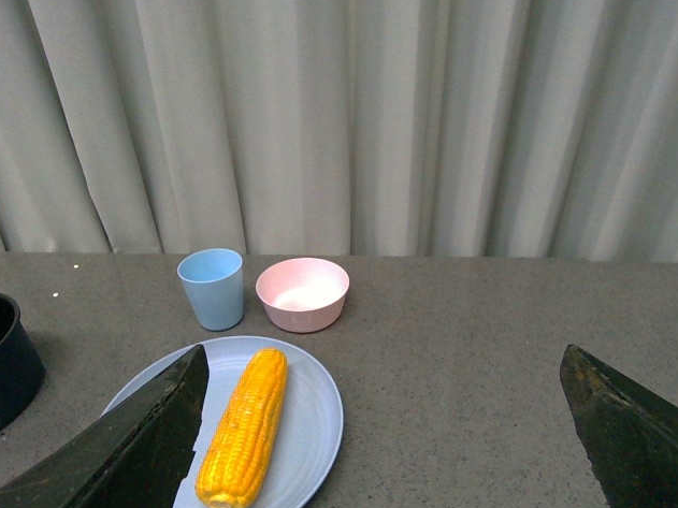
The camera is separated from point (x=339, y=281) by 57.6 centimetres.
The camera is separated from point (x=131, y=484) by 7.0 centimetres.
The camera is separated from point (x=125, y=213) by 67.1 centimetres.
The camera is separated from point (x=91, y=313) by 57.8 centimetres.
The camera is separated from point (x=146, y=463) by 7.4 centimetres.
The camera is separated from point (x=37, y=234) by 71.0 centimetres.
